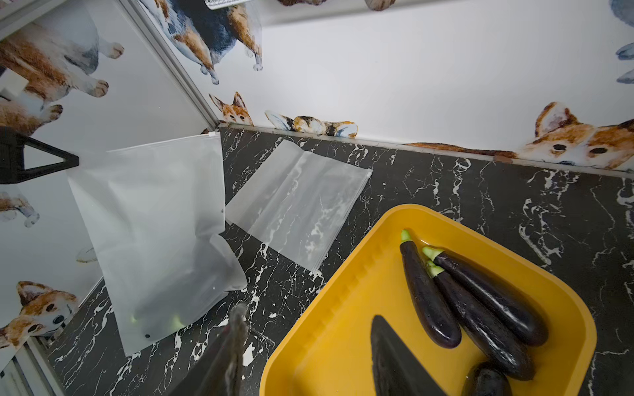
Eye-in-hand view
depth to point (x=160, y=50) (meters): 0.620
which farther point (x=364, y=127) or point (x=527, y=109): point (x=364, y=127)
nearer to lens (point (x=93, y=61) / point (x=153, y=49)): point (x=93, y=61)
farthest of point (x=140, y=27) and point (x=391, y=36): point (x=140, y=27)
